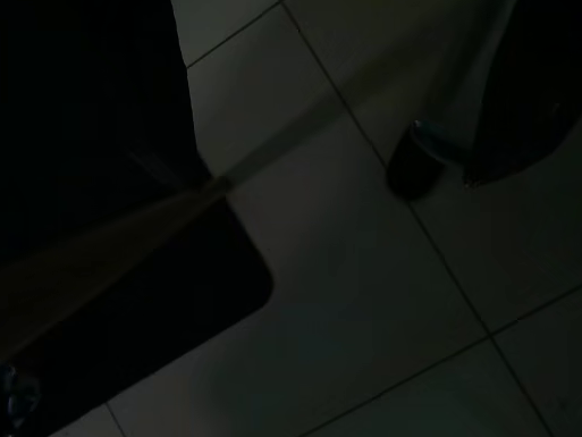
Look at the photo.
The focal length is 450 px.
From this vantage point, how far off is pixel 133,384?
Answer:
72.4 centimeters.
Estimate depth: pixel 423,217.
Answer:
63.9 centimeters.
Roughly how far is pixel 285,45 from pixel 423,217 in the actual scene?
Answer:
32.4 centimeters.
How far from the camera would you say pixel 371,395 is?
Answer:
65.6 centimeters.
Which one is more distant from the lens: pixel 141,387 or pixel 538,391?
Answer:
Pixel 141,387.
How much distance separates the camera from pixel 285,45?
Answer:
67.5 centimeters.
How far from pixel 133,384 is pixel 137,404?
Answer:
3.6 centimeters.
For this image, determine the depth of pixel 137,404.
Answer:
72.5 centimeters.
